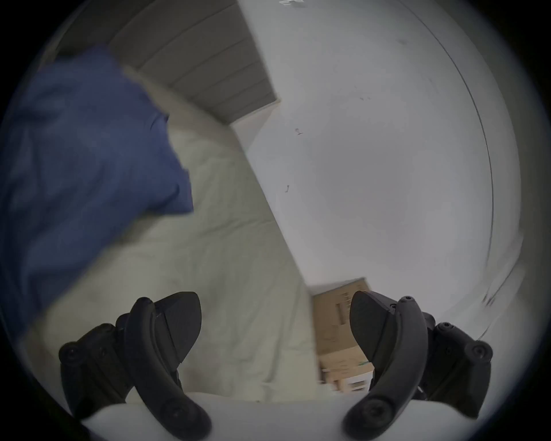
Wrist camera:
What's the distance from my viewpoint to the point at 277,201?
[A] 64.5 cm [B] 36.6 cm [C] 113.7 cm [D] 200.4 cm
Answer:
[C] 113.7 cm
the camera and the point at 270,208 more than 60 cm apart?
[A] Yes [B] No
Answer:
[A] Yes
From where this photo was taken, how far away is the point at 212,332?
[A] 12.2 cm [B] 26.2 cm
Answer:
[B] 26.2 cm
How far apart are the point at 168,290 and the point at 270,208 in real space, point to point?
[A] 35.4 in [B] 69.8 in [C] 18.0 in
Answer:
[A] 35.4 in
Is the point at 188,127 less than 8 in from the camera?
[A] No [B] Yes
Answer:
[A] No
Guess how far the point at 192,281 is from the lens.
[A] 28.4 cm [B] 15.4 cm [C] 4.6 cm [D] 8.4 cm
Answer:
[A] 28.4 cm
